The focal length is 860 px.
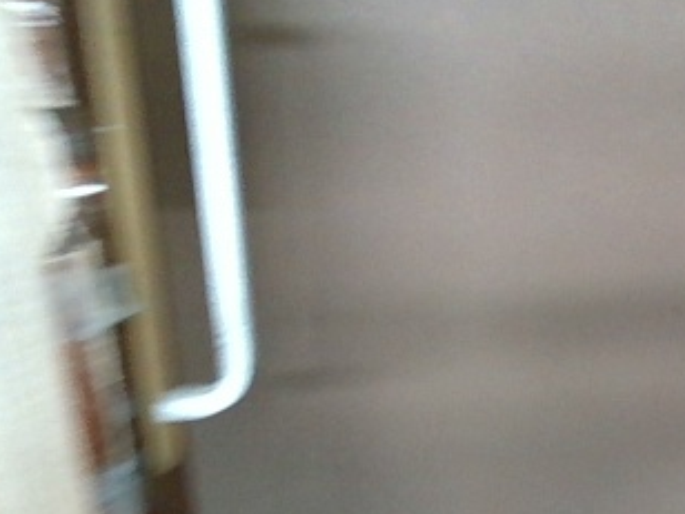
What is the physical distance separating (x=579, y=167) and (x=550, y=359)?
10.1 centimetres

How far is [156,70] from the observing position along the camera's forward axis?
0.44 m

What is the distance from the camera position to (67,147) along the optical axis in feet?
0.85

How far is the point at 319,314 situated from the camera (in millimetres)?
453

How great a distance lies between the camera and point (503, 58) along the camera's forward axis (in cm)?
41.6

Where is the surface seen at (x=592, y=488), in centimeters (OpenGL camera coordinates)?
(13.8, -12.8, -45.7)

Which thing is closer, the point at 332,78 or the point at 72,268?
the point at 72,268

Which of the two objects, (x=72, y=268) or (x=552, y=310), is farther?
(x=552, y=310)

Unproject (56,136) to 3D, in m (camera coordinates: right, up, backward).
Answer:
(-0.077, 0.032, -0.258)

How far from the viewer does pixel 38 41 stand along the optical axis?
0.26 metres

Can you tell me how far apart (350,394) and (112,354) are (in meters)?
0.20

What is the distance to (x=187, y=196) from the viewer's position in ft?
1.47

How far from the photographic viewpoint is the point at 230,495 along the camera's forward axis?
18.93 inches

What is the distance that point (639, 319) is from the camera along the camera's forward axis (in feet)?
1.43

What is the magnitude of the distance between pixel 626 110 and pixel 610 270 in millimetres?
80

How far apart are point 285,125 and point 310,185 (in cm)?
3.1
